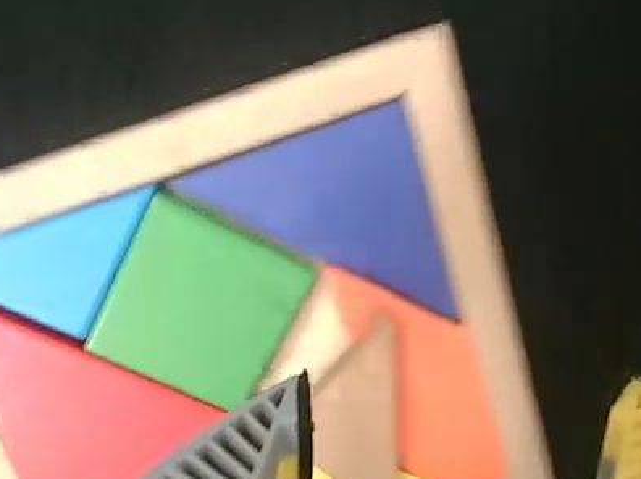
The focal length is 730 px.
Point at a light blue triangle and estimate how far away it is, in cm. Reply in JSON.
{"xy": [34, 265], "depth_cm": 14.7}
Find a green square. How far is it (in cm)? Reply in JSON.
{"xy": [196, 305], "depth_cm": 15.4}
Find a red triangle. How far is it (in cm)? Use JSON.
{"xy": [58, 418], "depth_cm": 15.5}
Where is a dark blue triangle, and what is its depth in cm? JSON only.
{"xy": [333, 200], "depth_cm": 15.2}
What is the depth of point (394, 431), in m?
0.17
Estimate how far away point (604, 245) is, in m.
0.16
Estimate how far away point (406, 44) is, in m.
0.14
